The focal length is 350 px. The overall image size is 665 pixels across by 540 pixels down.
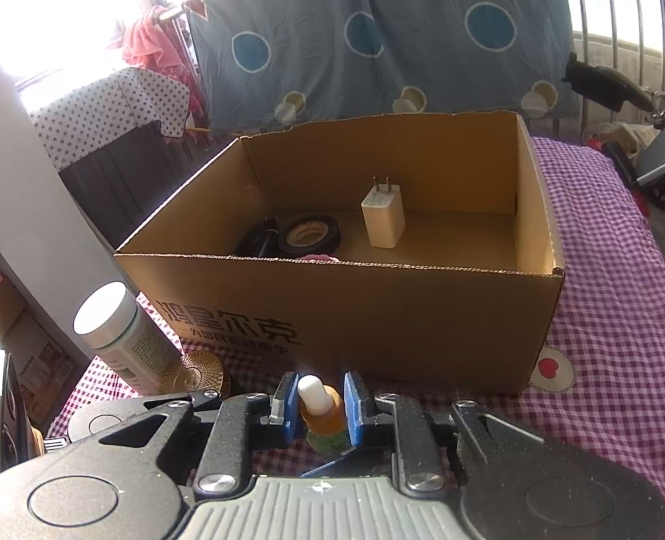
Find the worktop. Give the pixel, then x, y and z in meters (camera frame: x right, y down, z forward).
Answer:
[611,332], at (0.202, 0.041, 0.197)

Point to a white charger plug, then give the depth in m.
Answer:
[383,216], 0.300 m

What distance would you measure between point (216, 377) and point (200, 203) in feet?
0.56

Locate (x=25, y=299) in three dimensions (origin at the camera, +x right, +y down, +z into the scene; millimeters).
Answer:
(-826, 60, 696)

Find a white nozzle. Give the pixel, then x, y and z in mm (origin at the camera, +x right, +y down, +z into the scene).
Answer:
[312, 390], at (-7, 41, 116)

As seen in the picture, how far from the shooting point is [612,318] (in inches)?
8.04

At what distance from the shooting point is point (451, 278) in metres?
0.14

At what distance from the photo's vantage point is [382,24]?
3.707 ft

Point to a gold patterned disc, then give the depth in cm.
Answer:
(197, 375), 21.3 cm

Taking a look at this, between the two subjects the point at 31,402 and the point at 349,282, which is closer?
the point at 349,282

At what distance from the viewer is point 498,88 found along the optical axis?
3.801ft

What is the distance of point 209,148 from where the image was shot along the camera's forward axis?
1.73 meters

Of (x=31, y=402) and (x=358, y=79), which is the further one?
(x=358, y=79)

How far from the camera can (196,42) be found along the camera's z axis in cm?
134.4

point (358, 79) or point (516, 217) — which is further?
point (358, 79)

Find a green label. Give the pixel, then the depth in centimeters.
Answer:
(330, 443), 11.8 centimeters

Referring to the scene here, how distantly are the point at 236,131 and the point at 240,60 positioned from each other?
1.230ft

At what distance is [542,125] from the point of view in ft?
4.03

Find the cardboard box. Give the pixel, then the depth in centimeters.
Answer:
(373, 332), 19.1 centimeters

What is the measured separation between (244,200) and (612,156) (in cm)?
83.6

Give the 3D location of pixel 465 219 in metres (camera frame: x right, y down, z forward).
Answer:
(0.129, -0.051, 0.328)

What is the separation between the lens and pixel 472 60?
1.12 m

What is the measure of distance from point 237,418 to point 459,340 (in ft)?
0.41
